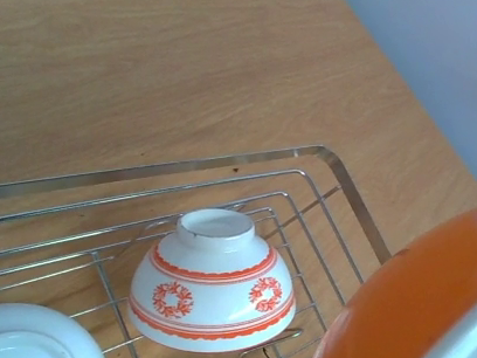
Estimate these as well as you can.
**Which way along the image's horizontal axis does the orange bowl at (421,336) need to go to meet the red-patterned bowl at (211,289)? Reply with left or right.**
Left.

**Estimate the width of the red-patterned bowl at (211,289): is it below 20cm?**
Yes.

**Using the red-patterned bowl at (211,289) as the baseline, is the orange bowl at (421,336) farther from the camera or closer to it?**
Closer.

